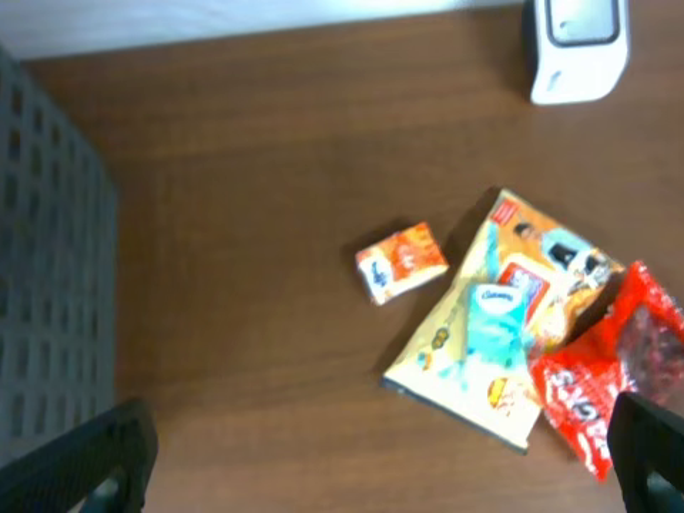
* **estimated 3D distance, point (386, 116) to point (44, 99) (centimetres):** 31.2
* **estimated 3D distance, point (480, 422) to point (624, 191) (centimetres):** 28.5
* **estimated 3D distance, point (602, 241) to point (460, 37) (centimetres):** 28.5
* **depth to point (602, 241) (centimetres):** 44.6
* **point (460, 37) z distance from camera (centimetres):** 53.2
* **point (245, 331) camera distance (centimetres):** 46.0
